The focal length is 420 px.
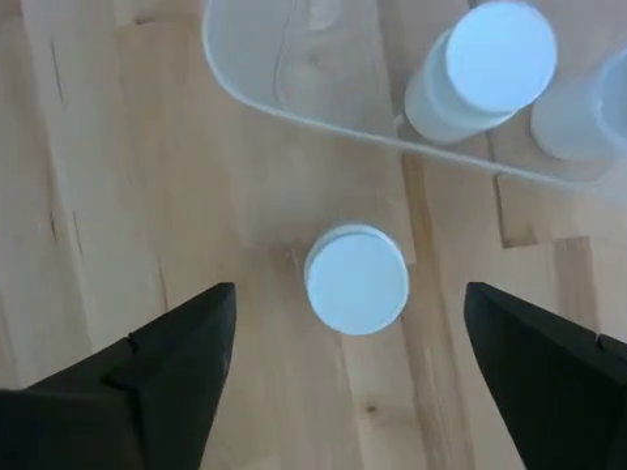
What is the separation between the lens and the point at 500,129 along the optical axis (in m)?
0.21

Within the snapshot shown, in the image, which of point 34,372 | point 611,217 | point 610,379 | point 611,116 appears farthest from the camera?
point 34,372

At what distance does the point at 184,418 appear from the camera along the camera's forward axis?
7.4 centimetres

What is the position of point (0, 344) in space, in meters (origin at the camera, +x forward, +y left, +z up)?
(0.244, 0.179, -0.062)

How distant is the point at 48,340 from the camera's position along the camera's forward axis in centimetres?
24.1

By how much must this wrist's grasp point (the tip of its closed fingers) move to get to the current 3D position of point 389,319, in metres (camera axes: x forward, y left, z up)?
(0.048, -0.016, -0.013)

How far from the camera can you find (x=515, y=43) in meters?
0.14

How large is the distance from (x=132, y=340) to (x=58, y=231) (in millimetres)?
192

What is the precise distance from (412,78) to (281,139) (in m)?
0.07

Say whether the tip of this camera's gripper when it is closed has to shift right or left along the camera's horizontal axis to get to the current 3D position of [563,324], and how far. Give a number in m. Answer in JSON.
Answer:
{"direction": "right", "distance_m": 0.036}

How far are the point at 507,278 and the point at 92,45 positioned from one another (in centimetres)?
24.6

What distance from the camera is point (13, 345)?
0.24 m

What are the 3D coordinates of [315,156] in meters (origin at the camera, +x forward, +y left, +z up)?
(0.218, -0.001, 0.040)

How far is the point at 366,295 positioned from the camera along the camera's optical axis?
158 millimetres

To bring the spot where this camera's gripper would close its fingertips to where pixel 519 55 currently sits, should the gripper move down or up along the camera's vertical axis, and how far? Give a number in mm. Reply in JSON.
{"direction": "up", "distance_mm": 77}

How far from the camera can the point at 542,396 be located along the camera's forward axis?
0.08 m

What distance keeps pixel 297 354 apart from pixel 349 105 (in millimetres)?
136

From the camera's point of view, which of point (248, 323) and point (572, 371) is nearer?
point (572, 371)

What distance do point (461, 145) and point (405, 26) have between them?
0.07 meters

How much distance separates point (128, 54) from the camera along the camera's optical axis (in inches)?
8.59

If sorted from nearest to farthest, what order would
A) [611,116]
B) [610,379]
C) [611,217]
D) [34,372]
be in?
[610,379], [611,116], [611,217], [34,372]

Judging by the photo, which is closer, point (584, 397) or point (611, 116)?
point (584, 397)

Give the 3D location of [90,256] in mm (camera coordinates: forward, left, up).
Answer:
(233, 121, -12)

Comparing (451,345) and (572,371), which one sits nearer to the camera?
(572,371)

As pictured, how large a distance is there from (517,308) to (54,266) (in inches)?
9.28

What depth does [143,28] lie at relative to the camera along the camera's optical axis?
0.22 meters

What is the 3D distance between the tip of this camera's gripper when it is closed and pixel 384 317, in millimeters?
52
